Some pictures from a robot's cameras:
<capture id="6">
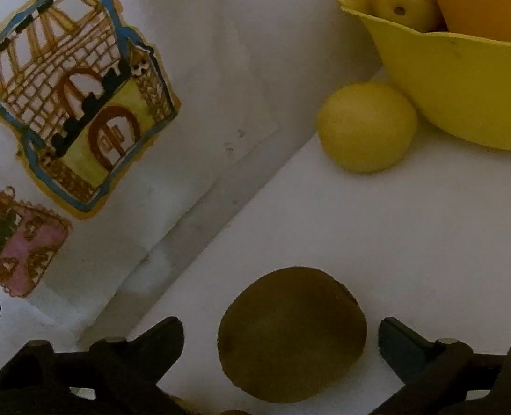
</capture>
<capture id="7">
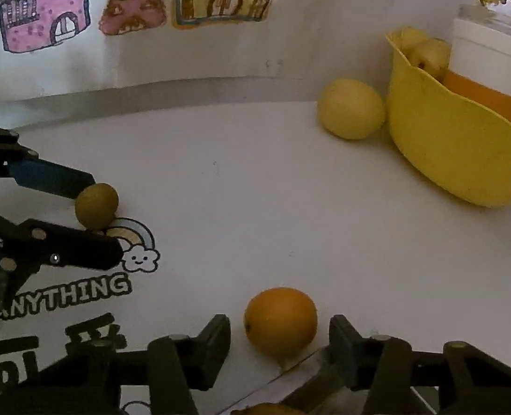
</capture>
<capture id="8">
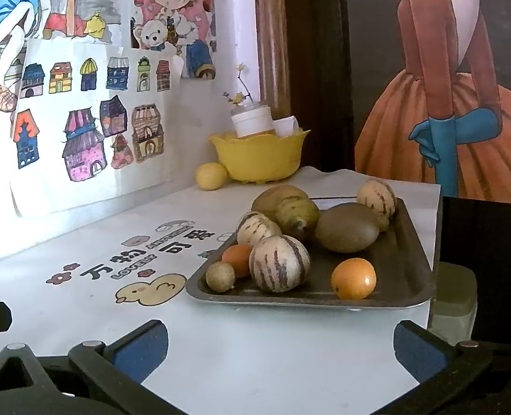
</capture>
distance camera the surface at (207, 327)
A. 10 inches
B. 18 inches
A. 10 inches
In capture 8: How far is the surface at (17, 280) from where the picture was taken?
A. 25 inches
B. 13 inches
B. 13 inches
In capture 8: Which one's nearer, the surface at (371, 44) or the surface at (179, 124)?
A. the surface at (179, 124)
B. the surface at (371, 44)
A. the surface at (179, 124)
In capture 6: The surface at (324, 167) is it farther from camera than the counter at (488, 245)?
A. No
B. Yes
B. Yes
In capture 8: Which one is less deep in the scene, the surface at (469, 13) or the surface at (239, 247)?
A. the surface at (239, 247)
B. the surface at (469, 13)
A. the surface at (239, 247)
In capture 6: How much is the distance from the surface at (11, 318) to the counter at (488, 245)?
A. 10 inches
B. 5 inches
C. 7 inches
A. 10 inches
